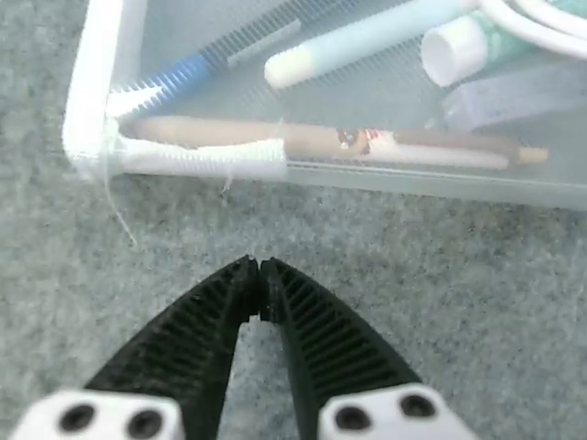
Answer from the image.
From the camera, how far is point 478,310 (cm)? 14.9 centimetres.
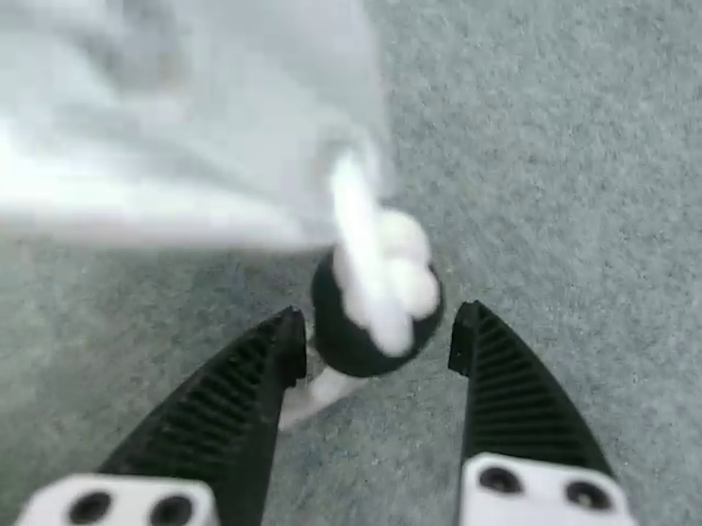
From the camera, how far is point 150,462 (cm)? 8.3 centimetres.
